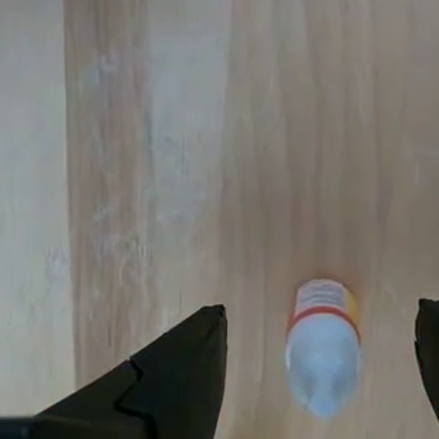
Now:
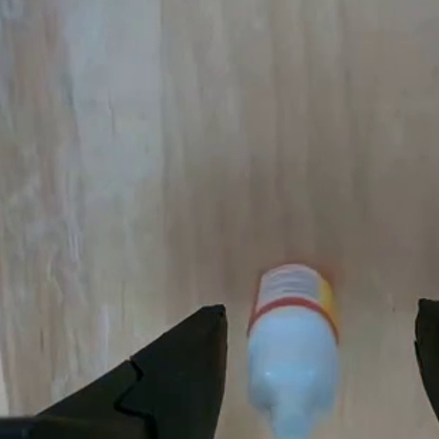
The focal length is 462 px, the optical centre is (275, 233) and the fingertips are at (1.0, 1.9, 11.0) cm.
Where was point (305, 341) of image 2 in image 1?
[333, 340]
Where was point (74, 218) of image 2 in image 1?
[145, 232]
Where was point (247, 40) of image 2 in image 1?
[295, 91]
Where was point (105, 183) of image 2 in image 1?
[172, 206]
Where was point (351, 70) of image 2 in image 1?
[381, 119]
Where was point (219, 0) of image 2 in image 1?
[274, 59]
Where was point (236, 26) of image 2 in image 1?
[286, 80]
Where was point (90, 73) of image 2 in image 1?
[168, 116]
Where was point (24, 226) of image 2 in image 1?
[103, 238]
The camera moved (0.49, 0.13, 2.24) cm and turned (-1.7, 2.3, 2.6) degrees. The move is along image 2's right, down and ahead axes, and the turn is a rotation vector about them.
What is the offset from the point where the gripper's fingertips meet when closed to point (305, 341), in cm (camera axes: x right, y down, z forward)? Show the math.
Same point in image 1: (333, 340)
Lens distortion: small
Corrected for the turn = (333, 340) rotated by (1.7, -2.3, -2.6) degrees = (318, 323)
Parallax in y = 323 − 341 = -18 px
Pixels from centre = 323 − 233 = 90 px
Depth = (focal length × move down − pixels from centre × move ahead) / parallax = (462 × 0.13 − 90 × 2.24) / (-18) = (60.06 − 201.6) / (-18) = -141.54 / (-18) = 7.9 cm
Right of the camera = (x − centre x) × depth / focal length = (305 − 275) × 7.9 / 462 = 0.5 cm
Down from the camera = (y − centre y) × depth / focal length = (341 − 233) × 7.9 / 462 = 1.8 cm
From the fingertips = (right, down, depth) − fingertips = (0.5, 1.8, 7.9) − (1.0, 1.9, 11.0) = (-0.5, -0.1, -3.1) cm
Between the fingers? maybe
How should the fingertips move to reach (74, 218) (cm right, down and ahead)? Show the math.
Same point in image 1: (145, 232)
Lens distortion: small
Corrected for the turn = (145, 232) rotated by (1.7, -2.3, -2.6) degrees = (124, 225)
Parallax in x = 124 − 74 = 50 px
Pixels from centre = 124 − 275 = -151 px
Depth = (focal length × move right − pixels from centre × move ahead) / parallax = (462 × 0.49 − (-151) × 2.24) / 50 = (226.38 − (-338.24)) / 50 = 564.62 / 50 = 11.3 cm
Right of the camera = (x − centre x) × depth / focal length = (74 − 275) × 11.3 / 462 = -4.9 cm
Down from the camera = (y − centre y) × depth / focal length = (218 − 233) × 11.3 / 462 = -0.4 cm
From the fingertips = (right, down, depth) − fingertips = (-4.9, -0.4, 11.3) − (1.0, 1.9, 11.0) = (-5.9, -2.3, 0.3) cm
Between the fingers? no
